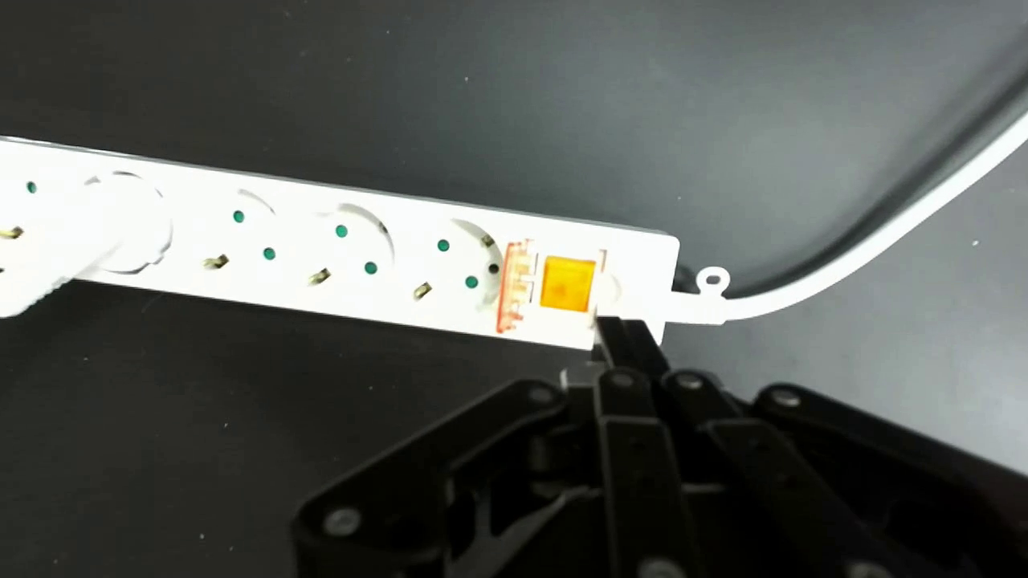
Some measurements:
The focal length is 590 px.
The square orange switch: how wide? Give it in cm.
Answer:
1.9 centimetres
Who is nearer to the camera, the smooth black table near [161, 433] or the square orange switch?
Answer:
the square orange switch
